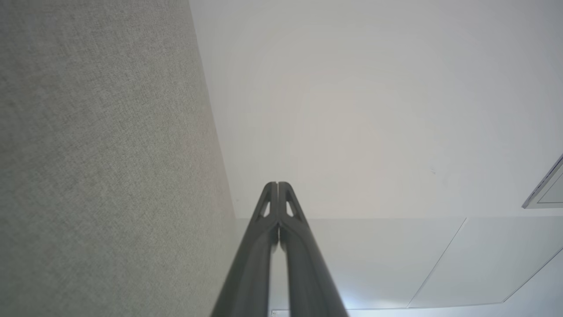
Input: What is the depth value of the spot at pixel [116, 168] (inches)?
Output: The depth is 6.3 inches.
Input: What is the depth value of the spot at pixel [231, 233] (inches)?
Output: The depth is 17.6 inches.
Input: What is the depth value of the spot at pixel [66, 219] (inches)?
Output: The depth is 4.9 inches.
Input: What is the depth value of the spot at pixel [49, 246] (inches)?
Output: The depth is 4.5 inches.
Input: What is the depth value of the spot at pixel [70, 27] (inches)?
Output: The depth is 5.0 inches.
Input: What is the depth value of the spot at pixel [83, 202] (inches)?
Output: The depth is 5.3 inches.
